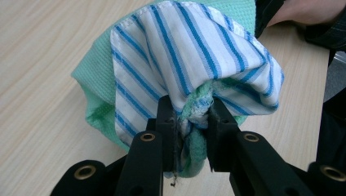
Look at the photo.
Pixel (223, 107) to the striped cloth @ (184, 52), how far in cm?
3.4 cm
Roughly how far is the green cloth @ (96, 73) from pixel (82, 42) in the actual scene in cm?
13.9 cm
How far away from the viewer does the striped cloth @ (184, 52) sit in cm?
8.5 cm
